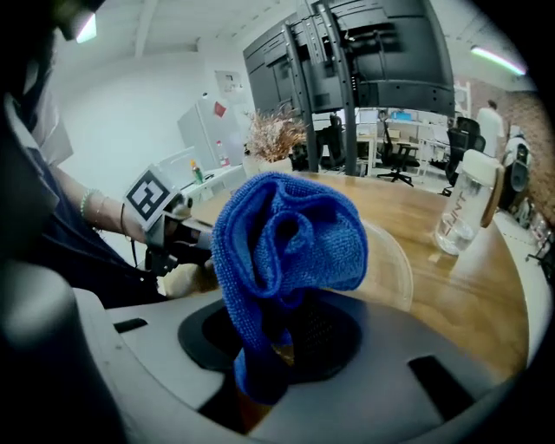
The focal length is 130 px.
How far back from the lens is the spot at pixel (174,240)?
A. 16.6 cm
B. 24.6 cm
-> A
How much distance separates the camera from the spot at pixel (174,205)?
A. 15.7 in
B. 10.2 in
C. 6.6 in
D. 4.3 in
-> C
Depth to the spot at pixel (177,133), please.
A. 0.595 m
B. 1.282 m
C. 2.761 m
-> B
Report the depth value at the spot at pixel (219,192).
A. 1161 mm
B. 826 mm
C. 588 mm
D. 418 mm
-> C
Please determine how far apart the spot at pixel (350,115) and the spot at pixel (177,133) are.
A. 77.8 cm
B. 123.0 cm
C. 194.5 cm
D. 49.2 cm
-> C
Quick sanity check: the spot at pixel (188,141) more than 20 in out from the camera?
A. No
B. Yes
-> B
